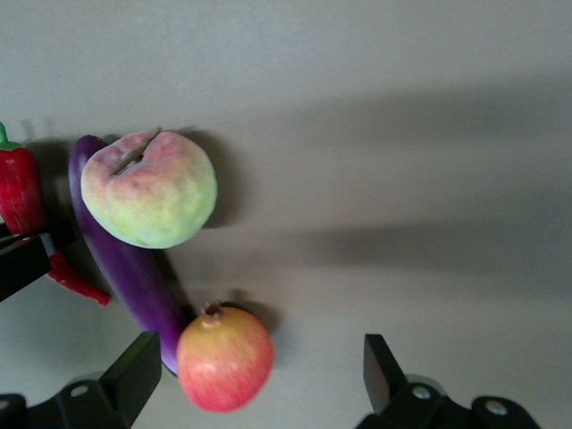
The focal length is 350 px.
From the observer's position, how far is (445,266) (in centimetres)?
24.9

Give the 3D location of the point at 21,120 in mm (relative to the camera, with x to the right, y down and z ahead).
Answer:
(-212, -76, 271)

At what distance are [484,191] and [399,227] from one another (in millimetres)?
58

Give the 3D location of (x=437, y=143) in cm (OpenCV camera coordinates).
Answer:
(9.4, -4.6, 21.7)

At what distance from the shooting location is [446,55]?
0.647 feet

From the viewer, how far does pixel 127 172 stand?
20.0 cm

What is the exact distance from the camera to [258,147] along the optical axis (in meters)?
0.242

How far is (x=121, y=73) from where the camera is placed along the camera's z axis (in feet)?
0.786

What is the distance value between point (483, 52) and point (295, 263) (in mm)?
185

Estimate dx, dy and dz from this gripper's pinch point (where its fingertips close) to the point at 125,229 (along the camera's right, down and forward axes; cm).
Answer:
(-8.7, -5.2, 4.2)

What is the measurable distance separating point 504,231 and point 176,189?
8.43 inches

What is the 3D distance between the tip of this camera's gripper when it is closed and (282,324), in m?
0.143

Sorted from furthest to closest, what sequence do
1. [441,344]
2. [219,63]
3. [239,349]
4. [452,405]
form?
1. [441,344]
2. [239,349]
3. [219,63]
4. [452,405]

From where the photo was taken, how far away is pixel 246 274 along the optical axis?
28.8 cm

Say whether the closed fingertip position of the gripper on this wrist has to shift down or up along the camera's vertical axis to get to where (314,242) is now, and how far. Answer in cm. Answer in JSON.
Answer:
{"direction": "up", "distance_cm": 3.9}

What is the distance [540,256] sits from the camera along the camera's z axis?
23.3 centimetres

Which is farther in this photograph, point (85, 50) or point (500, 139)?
point (85, 50)

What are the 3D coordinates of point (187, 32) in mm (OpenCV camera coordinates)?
(-65, -118, 220)

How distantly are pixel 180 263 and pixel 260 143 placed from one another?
129 mm

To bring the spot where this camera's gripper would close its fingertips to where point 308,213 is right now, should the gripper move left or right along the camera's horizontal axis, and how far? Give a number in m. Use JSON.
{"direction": "right", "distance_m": 0.026}

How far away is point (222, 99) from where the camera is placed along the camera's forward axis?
0.765ft

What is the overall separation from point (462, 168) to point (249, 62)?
152 mm

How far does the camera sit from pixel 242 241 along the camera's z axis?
0.275 m

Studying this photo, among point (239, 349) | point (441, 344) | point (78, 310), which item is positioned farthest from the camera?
point (78, 310)

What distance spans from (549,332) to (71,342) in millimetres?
446

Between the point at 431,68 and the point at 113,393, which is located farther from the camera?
the point at 431,68
